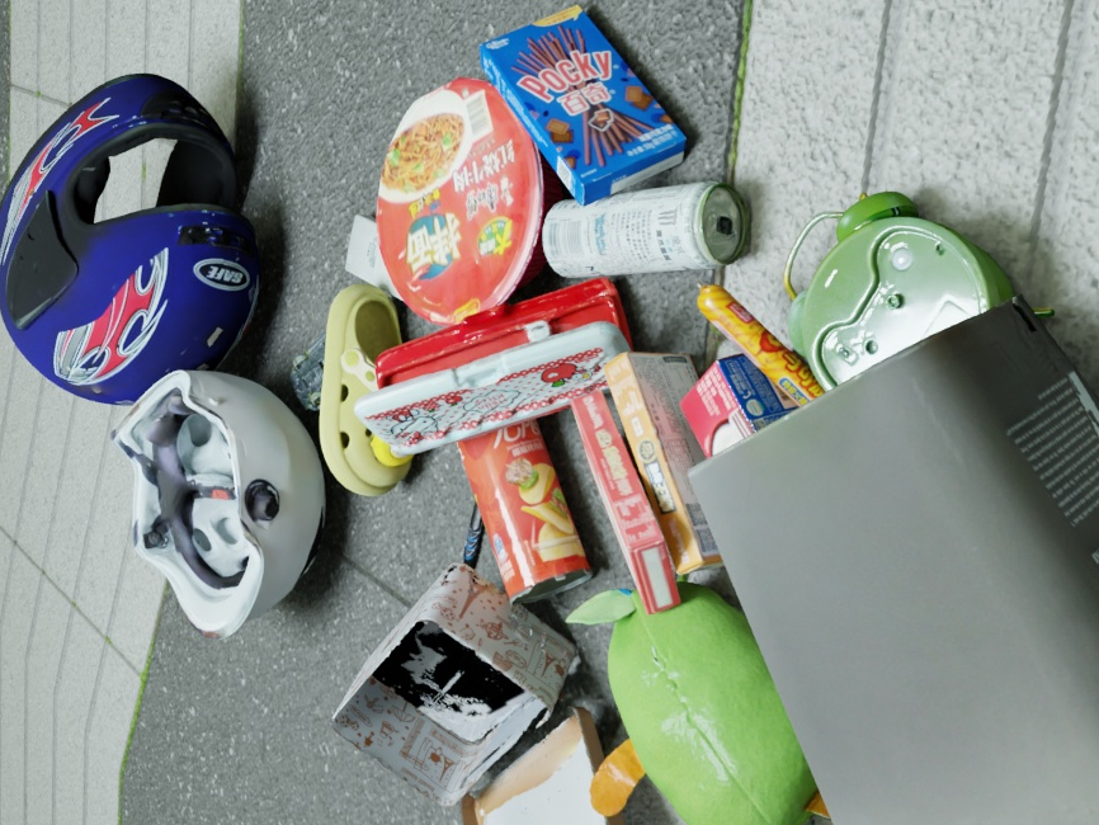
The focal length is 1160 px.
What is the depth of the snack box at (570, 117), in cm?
84.1
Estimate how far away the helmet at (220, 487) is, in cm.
115.8
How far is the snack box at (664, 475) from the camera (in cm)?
79.4
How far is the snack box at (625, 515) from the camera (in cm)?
80.9
